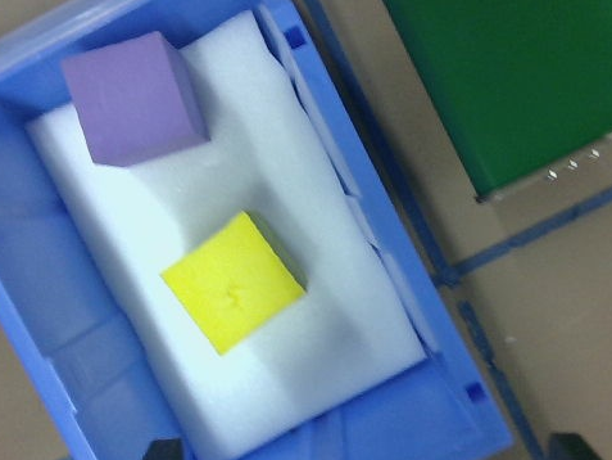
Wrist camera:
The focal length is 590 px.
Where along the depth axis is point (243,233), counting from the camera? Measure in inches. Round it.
14
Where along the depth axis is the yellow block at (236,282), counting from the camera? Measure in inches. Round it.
14
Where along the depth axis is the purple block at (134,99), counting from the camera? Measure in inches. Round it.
14
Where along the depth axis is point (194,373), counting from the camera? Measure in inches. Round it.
16
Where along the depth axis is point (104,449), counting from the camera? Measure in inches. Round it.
12
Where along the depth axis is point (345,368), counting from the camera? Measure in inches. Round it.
16
